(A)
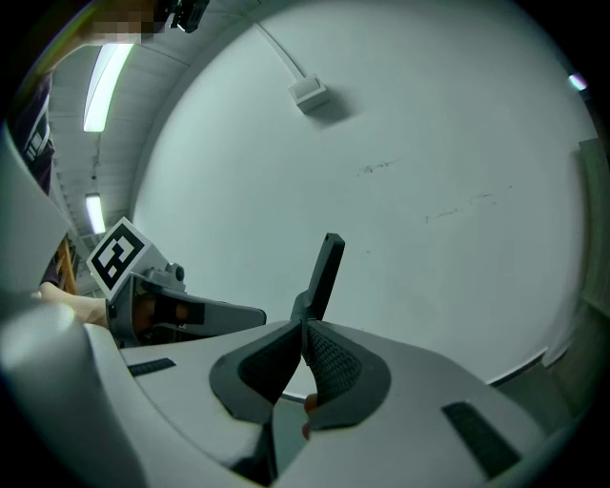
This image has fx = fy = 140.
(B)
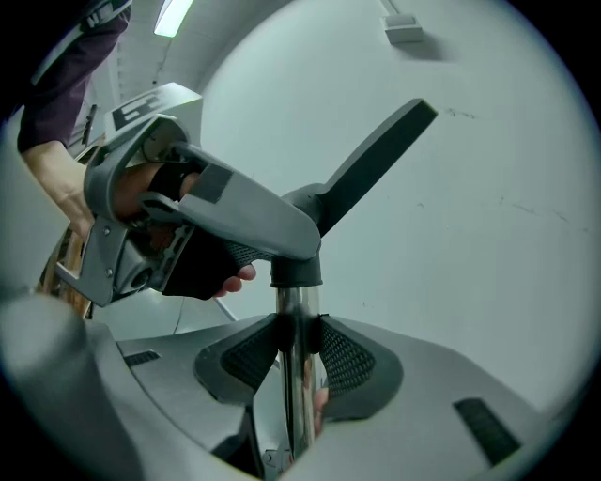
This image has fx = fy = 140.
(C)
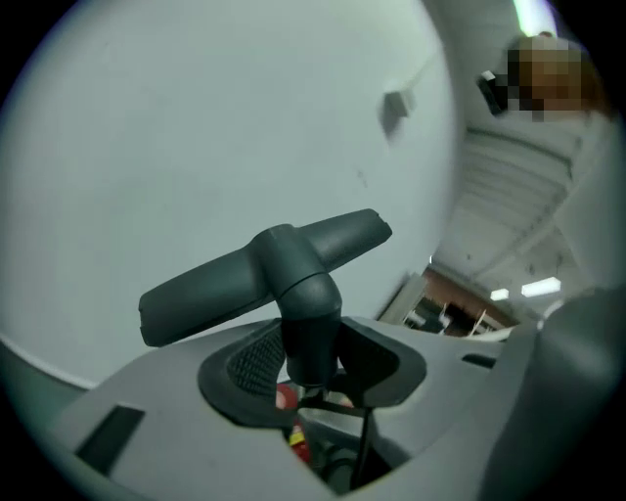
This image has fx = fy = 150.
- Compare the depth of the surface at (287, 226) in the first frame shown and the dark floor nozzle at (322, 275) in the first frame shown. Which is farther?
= surface at (287, 226) in the first frame shown
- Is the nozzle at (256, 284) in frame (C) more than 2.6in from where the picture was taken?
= yes
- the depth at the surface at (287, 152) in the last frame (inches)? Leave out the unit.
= 9
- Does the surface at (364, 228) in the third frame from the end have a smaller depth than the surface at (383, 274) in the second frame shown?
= no
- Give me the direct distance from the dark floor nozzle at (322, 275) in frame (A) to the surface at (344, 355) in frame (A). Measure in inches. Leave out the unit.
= 5
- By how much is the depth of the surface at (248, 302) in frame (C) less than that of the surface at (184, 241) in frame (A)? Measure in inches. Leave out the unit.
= 24
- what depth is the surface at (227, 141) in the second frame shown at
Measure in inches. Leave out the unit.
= 23
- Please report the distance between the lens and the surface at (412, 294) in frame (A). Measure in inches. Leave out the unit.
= 12
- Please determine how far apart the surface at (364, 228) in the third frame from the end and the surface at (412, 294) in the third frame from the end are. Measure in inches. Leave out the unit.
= 9
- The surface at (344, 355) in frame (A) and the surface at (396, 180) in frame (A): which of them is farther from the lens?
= surface at (396, 180) in frame (A)
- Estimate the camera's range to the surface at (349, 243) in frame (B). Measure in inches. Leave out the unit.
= 12
